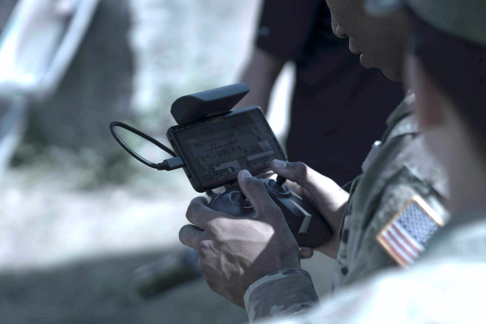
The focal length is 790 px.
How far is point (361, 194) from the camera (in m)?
0.937
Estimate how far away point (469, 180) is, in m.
0.804
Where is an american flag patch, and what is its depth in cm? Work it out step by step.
Pixel: (410, 231)
Endpoints: (390, 256), (429, 206)
Apparent span = sqrt((429 - 390)**2 + (256 - 206)**2) = 63 px
Real span ~ 7.0 cm
Distance = focal length * real span / apparent span = 790 * 7.0 / 63 = 87.8 cm
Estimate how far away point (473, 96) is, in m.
0.796
